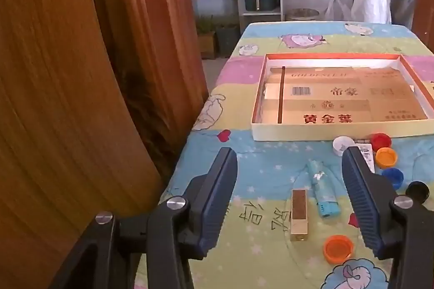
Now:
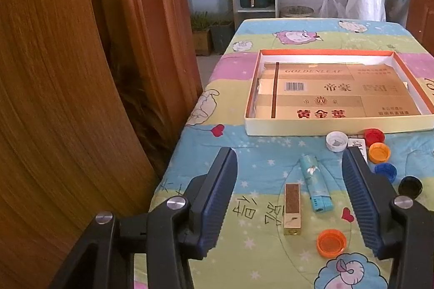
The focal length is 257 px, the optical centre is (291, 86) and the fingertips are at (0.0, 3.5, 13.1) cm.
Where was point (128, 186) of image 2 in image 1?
[134, 193]
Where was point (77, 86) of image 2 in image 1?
[81, 93]
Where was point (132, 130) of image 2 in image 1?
[138, 136]
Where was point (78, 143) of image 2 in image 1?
[83, 150]
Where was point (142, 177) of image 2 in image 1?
[148, 184]
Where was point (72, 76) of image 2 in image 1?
[76, 83]
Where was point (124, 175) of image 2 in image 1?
[130, 182]
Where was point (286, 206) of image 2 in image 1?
[293, 212]
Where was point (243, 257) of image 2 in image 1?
[250, 263]
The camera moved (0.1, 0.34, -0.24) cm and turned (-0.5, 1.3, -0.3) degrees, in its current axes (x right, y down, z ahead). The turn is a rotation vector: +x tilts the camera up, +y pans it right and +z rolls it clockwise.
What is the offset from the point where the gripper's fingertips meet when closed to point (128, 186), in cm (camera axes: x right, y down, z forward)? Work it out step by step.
Match in image 1: (134, 193)
Lens distortion: too large to triangulate
Depth by eye ≈ 23.7 cm
Right of the camera ≈ -19.0 cm
Down from the camera ≈ 11.6 cm
Offset = (right, down, depth) - fingertips = (-19.0, 11.6, 23.7) - (0.0, 3.5, 13.1) = (-19.0, 8.1, 10.6) cm
Would the fingertips close on that exact spot? no
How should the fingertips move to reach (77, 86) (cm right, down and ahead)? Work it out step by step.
Match in image 1: (81, 93)
Lens distortion: too large to triangulate
Depth by eye ≈ 16.8 cm
Right of the camera ≈ -18.9 cm
Down from the camera ≈ 0.0 cm
Offset = (right, down, depth) - fingertips = (-18.9, 0.0, 16.8) - (0.0, 3.5, 13.1) = (-18.9, -3.5, 3.7) cm
Would the fingertips close on that exact spot? no
